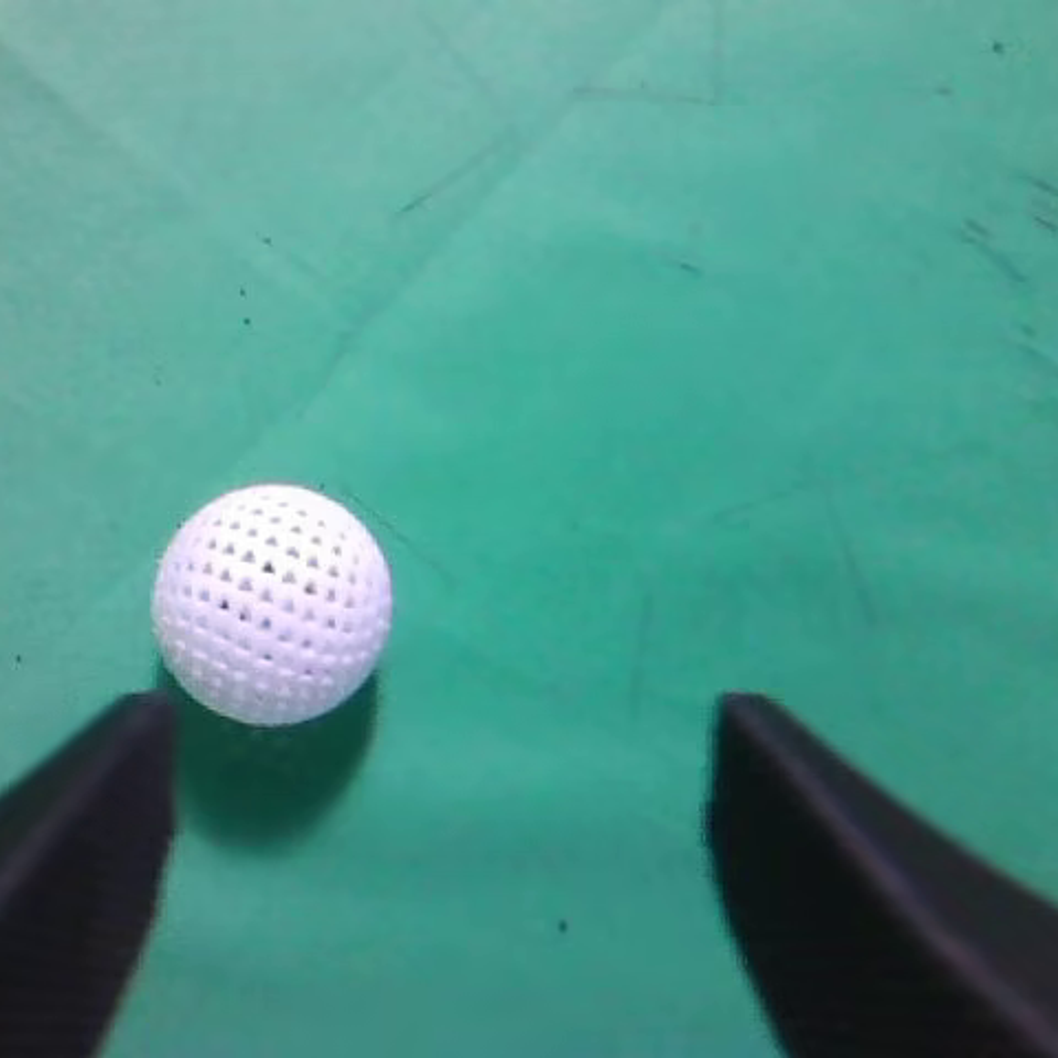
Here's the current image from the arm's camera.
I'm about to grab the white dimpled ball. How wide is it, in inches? 1.5
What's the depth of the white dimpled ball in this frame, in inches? 6.6
